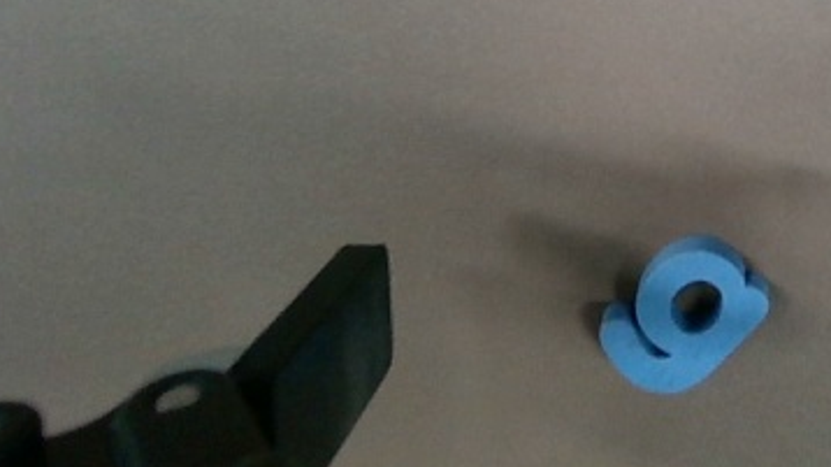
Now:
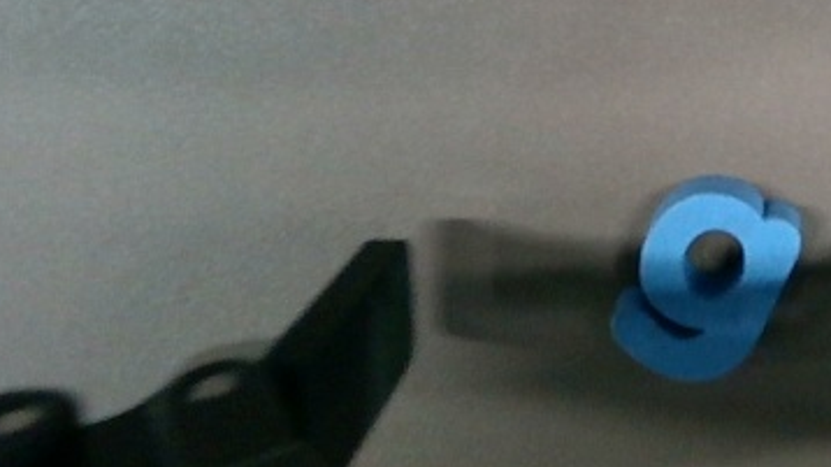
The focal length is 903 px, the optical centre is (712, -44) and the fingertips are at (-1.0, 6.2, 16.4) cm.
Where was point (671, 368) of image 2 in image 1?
[638, 376]
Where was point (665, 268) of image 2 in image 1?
[658, 298]
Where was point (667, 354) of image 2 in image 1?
[638, 364]
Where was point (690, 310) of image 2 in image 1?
[666, 336]
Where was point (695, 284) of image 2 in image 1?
[676, 317]
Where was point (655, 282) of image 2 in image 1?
[647, 306]
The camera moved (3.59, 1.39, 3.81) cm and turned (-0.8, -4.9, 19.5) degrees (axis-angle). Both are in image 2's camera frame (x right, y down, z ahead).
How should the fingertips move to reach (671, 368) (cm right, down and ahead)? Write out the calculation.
In image 1: (638, 376)
Lens distortion: small
Without the rotation = (638, 376) rotated by (0.8, 4.9, -19.5) degrees = (856, 350)
Parallax in x = 856 - 671 = 185 px
Pixels from centre = 856 - 712 = 144 px
Depth = (focal length · move right - pixels from centre · move ahead) / parallax = (903 · 3.59 - 144 · 3.81) / 185 = (3241.77 - 548.64) / 185 = 2693.13 / 185 = 14.6 cm
Right of the camera = (x - centre x) · depth / focal length = (671 - 712) · 14.6 / 903 = -0.7 cm
Down from the camera = (y - centre y) · depth / focal length = (368 - (-44)) · 14.6 / 903 = 6.7 cm
From the fingertips = (right, down, depth) - fingertips = (-0.7, 6.7, 14.6) - (-1.0, 6.2, 16.4) = (0.3, 0.5, -1.8) cm
Is that point where the fingertips would close? yes
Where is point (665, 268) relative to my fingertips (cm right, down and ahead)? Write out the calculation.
In image 1: (658, 298)
Lens distortion: small
Without the rotation = (658, 298) rotated by (0.8, 4.9, -19.5) degrees = (849, 271)
Parallax in x = 849 - 665 = 184 px
Pixels from centre = 849 - 712 = 137 px
Depth = (focal length · move right - pixels from centre · move ahead) / parallax = (903 · 3.59 - 137 · 3.81) / 184 = (3241.77 - 521.97) / 184 = 2719.8 / 184 = 14.8 cm
Right of the camera = (x - centre x) · depth / focal length = (665 - 712) · 14.8 / 903 = -0.8 cm
Down from the camera = (y - centre y) · depth / focal length = (268 - (-44)) · 14.8 / 903 = 5.1 cm
From the fingertips = (right, down, depth) - fingertips = (-0.8, 5.1, 14.8) - (-1.0, 6.2, 16.4) = (0.2, -1.1, -1.6) cm
Is that point where the fingertips would close? maybe
